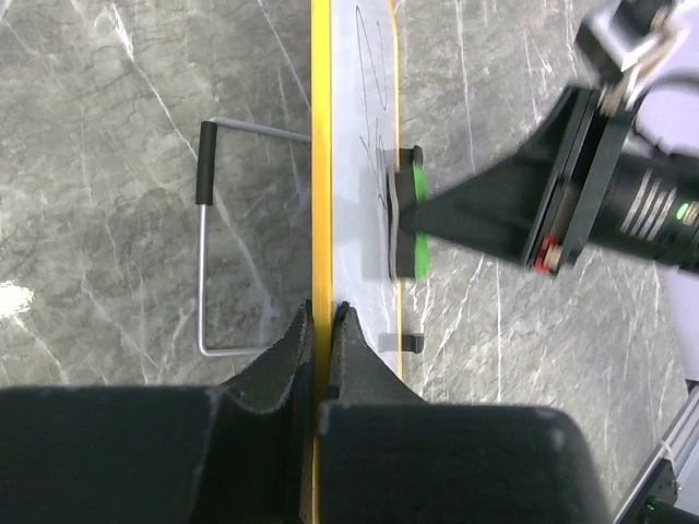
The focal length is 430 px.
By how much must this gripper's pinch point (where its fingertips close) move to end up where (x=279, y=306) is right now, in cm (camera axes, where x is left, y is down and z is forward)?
(4.2, 1.1, 14.9)

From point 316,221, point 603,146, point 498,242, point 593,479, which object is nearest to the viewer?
point 593,479

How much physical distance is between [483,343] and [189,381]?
0.277 metres

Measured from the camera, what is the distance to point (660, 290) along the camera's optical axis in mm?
654

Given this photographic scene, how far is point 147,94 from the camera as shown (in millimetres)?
254

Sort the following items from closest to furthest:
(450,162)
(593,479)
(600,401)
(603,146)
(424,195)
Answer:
(593,479), (603,146), (424,195), (450,162), (600,401)

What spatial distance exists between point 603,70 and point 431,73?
192 mm

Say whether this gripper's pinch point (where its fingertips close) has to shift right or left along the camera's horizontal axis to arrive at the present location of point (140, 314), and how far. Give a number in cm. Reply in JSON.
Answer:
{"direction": "left", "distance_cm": 11.5}

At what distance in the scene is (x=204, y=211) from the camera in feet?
0.886

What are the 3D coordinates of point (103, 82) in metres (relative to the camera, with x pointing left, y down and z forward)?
(0.140, -0.104, 0.241)

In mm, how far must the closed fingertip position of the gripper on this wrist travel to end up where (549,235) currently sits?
138

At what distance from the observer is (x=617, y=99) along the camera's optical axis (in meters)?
0.206

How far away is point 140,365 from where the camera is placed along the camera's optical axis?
24.8cm

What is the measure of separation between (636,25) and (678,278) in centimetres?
61.1

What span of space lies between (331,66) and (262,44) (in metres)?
0.187

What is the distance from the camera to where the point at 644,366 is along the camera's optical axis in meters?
0.616

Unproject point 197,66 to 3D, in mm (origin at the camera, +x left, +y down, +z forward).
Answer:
(96, -127, 272)

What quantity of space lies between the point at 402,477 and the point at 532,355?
0.481 metres

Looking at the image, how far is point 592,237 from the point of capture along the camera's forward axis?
229mm

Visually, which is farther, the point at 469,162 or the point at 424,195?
the point at 469,162

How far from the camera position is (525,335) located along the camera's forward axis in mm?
456

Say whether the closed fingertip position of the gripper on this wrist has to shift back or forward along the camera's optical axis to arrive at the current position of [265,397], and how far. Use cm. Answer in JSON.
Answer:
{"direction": "back", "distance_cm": 7.7}

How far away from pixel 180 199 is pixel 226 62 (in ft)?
0.323

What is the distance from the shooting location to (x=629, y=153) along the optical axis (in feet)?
0.712

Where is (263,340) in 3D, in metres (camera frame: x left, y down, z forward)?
(0.057, 0.051, 0.291)

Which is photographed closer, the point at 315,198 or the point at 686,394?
the point at 315,198

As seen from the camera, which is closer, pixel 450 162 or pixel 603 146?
pixel 603 146
